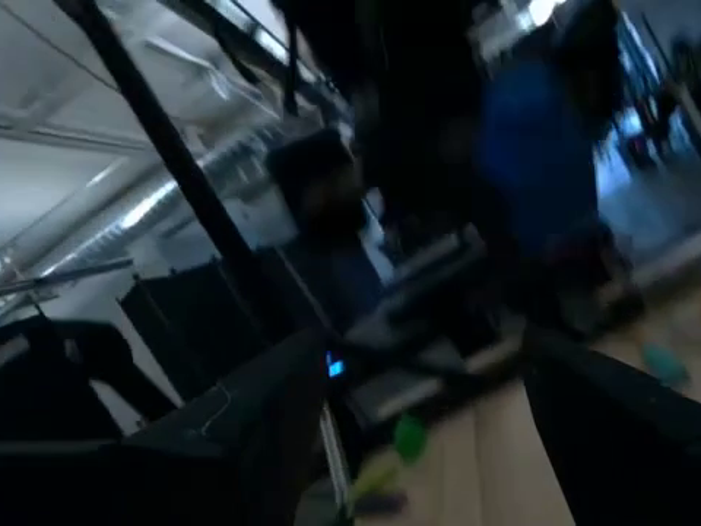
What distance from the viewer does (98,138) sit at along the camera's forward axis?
4.120 meters

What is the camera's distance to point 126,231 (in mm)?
5180

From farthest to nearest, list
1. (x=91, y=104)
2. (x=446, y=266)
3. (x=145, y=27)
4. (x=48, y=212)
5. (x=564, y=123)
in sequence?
(x=48, y=212) > (x=91, y=104) > (x=145, y=27) > (x=446, y=266) > (x=564, y=123)

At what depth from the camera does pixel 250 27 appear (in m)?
3.010

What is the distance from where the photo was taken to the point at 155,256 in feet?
17.323

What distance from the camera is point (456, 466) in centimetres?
58.1

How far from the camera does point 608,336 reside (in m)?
0.653

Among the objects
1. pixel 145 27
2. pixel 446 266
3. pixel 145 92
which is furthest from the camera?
pixel 145 27

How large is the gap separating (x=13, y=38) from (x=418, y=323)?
3.190 meters

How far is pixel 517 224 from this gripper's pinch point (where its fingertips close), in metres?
0.086

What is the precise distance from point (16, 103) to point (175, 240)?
87.99 inches

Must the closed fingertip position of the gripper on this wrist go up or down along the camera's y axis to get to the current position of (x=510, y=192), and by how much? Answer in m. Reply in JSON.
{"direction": "up", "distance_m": 0.045}

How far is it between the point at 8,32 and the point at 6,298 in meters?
2.537

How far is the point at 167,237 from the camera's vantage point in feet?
17.655

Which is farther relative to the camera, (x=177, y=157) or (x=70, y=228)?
(x=70, y=228)

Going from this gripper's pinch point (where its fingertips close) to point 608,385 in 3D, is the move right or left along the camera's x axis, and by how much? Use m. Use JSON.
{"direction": "right", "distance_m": 0.024}

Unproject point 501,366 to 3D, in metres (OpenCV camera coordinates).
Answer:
(0.234, 0.159, 0.720)

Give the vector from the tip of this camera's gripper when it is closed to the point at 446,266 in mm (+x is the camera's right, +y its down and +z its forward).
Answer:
(203, -11, 978)

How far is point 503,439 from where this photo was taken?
574 mm

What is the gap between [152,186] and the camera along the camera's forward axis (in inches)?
203.32

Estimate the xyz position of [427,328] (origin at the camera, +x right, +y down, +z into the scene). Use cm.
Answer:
(18.0, 15.1, 110.0)

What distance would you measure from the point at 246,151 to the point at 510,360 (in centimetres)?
483.3

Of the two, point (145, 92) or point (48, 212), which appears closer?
point (145, 92)

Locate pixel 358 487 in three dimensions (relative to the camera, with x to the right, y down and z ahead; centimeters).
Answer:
(1.2, 31.1, 65.9)

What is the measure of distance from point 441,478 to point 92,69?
3893mm

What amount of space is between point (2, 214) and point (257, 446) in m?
5.126

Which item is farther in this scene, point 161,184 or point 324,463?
point 161,184
